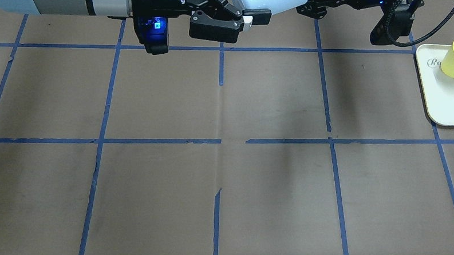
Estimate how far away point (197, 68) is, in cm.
94.2
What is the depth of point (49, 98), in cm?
88.1
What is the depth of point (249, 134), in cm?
86.4
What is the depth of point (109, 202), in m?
0.779
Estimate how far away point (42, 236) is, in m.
0.741
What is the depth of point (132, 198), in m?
0.785
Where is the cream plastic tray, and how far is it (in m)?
(449, 102), 0.918 m
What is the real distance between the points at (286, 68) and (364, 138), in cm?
24.0
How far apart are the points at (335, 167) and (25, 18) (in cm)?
82.1
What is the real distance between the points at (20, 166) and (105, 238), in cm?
23.8
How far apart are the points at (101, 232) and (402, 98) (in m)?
0.698
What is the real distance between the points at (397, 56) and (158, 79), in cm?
57.9
